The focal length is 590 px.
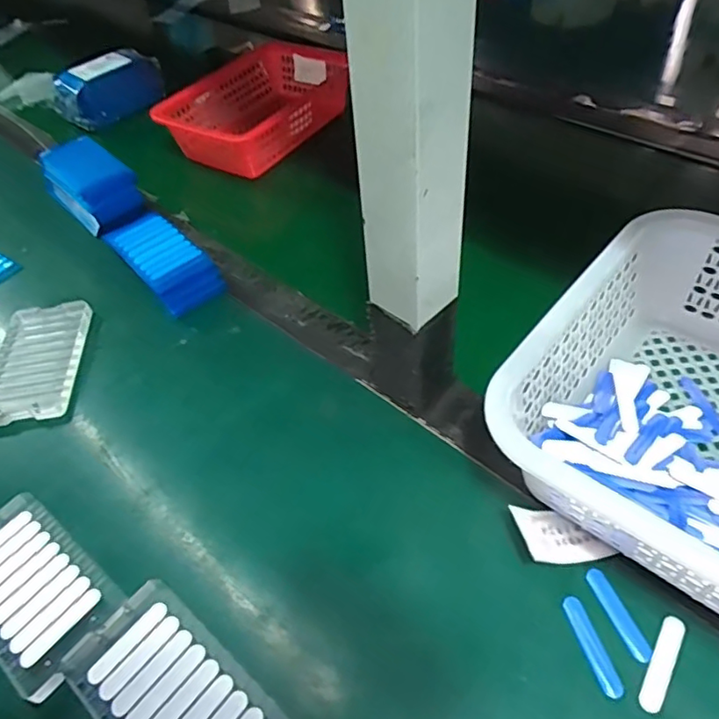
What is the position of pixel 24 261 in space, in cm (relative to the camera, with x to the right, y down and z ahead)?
(-34.7, -10.2, 60.5)

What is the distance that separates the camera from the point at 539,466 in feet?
1.081

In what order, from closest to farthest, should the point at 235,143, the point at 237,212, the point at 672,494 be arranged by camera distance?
1. the point at 672,494
2. the point at 235,143
3. the point at 237,212

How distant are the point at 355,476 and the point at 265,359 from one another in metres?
0.127

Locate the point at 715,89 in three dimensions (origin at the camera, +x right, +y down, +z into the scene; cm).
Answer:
(89.0, -67.7, 146.2)

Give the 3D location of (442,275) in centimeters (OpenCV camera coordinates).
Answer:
(4.8, -4.9, 33.9)

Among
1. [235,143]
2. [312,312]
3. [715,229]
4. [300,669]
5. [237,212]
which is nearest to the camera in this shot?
[300,669]

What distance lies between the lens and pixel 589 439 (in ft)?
1.248

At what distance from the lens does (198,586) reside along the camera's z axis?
36.0 centimetres

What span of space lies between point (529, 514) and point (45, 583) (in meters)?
0.298

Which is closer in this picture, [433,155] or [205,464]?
[433,155]

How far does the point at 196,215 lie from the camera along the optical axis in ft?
2.166

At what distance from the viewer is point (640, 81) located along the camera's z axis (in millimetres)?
1326

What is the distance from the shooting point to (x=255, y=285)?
535 millimetres

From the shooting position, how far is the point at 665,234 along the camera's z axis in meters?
0.422

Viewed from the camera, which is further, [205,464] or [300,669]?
[205,464]

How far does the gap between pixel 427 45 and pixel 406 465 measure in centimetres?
26.5

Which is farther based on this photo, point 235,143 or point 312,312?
point 235,143

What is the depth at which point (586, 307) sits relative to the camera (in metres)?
0.387

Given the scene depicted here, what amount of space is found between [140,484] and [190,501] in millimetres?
41

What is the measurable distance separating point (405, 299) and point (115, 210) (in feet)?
1.339

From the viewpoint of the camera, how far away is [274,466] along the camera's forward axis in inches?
16.45

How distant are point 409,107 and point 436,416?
0.225 m
